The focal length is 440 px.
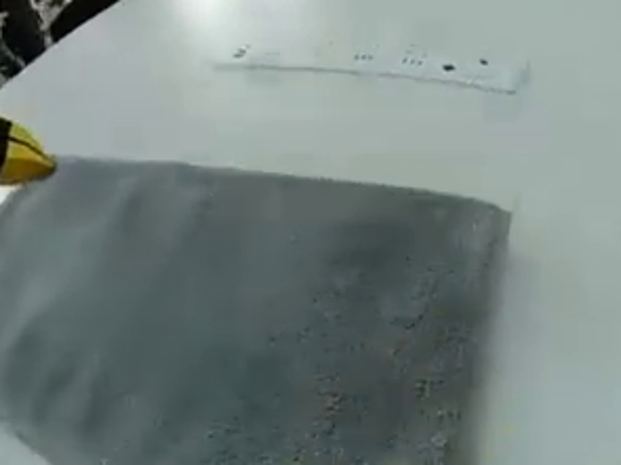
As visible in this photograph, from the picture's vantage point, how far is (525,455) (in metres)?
0.134

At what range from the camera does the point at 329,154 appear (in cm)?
27.2

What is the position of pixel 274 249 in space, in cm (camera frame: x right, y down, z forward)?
(-1.7, 0.8, 21.6)

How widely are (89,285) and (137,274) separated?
1.25 inches

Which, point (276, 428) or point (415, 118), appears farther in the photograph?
point (415, 118)

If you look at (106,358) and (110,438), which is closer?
(110,438)

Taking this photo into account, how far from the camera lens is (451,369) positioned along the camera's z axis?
0.160 metres

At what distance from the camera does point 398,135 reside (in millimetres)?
275

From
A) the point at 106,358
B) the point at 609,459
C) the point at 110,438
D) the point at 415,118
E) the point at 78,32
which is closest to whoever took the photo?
the point at 609,459

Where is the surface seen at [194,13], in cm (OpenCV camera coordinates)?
(-16.5, -30.1, 54.5)

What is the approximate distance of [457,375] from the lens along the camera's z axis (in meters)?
0.158

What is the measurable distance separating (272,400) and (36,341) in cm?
14.1

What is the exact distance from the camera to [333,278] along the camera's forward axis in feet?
0.652

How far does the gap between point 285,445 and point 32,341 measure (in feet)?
0.509

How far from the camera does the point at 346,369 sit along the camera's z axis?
16.7 centimetres

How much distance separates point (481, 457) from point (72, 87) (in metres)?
0.545

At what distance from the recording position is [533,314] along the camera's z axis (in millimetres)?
174
